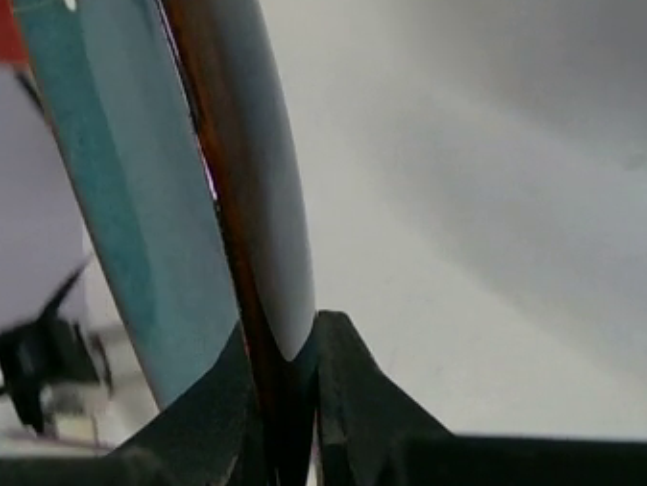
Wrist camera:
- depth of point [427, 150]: 36cm
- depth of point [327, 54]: 41cm
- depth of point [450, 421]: 39cm
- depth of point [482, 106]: 32cm
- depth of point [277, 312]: 11cm
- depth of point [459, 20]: 32cm
